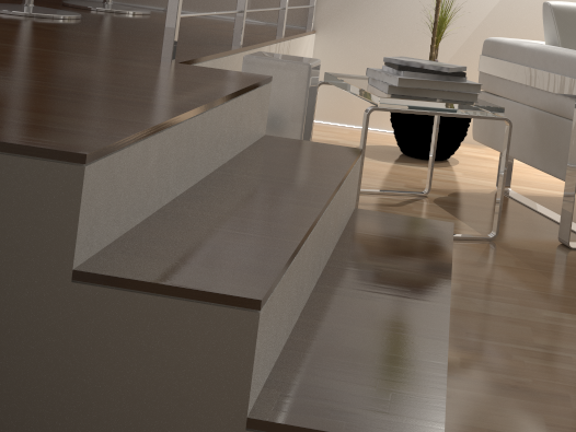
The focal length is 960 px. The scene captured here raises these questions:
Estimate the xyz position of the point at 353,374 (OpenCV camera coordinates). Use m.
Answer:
(0.10, 0.22, 1.47)

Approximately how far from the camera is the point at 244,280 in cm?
134

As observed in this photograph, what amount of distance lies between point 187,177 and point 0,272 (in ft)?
1.70

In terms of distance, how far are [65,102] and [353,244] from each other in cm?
75

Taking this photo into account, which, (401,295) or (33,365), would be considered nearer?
(33,365)

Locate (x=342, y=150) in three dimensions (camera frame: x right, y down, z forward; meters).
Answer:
(0.13, -0.16, 2.37)

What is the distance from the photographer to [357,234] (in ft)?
7.29

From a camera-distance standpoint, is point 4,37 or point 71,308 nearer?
point 71,308

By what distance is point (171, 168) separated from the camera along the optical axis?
5.49 feet

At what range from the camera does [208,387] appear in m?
1.31

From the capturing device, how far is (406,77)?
2.80 meters

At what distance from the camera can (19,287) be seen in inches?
52.4

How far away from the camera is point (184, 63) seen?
8.30ft

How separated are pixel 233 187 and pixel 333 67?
2.93 m

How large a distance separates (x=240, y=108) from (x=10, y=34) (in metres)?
0.91

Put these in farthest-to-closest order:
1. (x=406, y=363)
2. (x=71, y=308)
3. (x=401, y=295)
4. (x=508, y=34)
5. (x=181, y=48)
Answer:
(x=508, y=34)
(x=181, y=48)
(x=401, y=295)
(x=406, y=363)
(x=71, y=308)

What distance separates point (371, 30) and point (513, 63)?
1481 millimetres

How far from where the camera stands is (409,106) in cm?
273

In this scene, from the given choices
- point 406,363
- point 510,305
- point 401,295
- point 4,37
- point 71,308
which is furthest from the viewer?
point 4,37

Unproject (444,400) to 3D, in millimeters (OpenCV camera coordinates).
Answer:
(220, 252, 1418)

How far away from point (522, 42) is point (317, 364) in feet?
6.79

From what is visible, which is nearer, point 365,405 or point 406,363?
point 365,405

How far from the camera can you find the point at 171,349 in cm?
131
